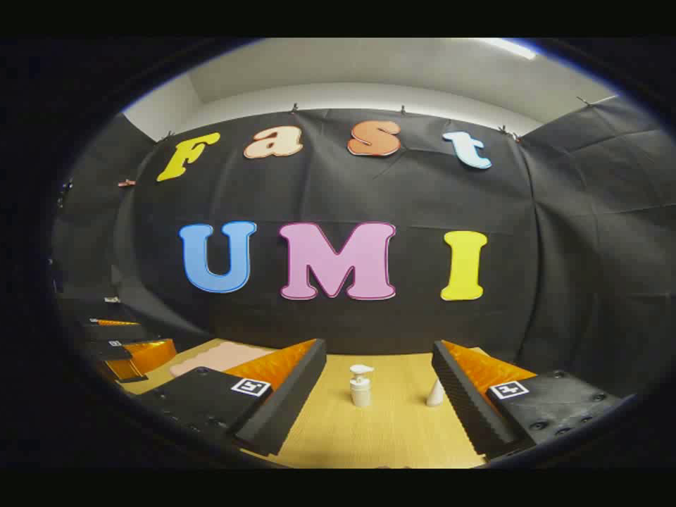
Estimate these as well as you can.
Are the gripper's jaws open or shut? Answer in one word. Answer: Open
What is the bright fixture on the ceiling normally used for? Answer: Lighting the room
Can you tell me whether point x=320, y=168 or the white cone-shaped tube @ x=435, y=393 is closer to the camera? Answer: white cone-shaped tube @ x=435, y=393
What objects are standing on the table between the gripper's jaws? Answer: A white pump bottle and a white cone-shaped object are standing on the table.
